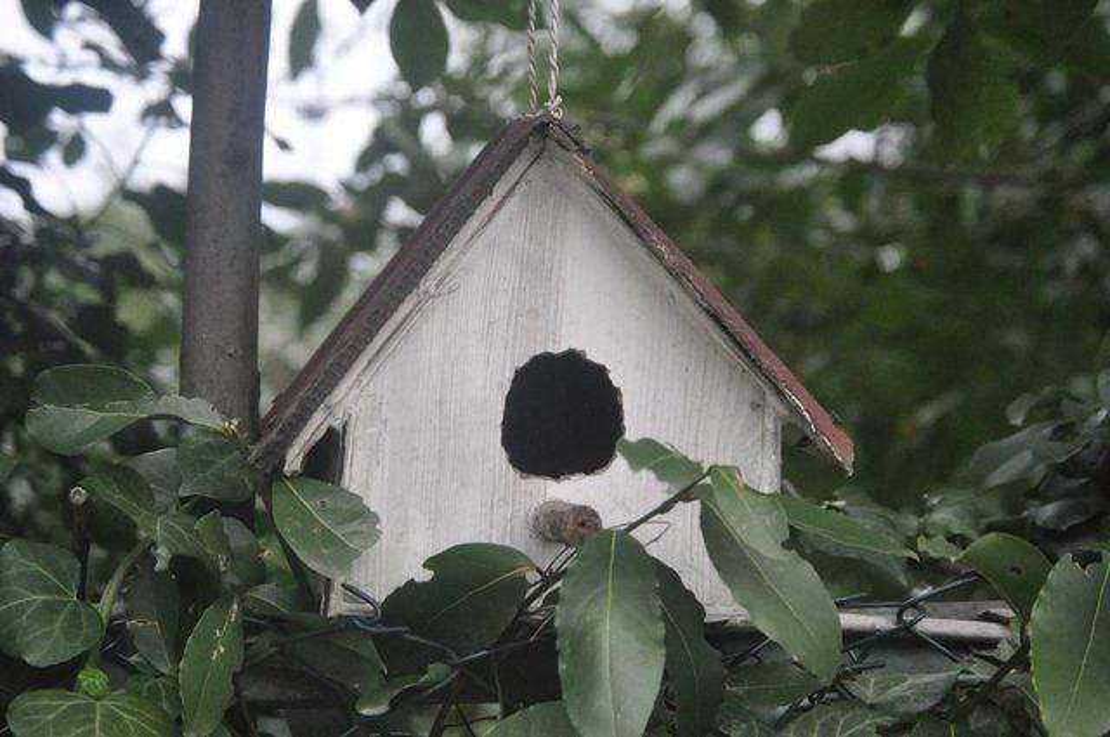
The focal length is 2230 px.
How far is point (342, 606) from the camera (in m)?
0.747
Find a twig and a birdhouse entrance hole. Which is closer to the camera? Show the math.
Twig: pixel (111, 597), depth: about 72.7 cm
Birdhouse entrance hole: pixel (561, 417), depth: about 86.8 cm
Compare the depths: 72.7 < 86.8
Closer: twig
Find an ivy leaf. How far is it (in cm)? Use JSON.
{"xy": [770, 576], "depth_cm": 69.7}
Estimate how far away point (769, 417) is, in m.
0.807
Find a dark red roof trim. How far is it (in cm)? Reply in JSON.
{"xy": [436, 245], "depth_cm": 76.3}
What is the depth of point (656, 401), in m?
0.800
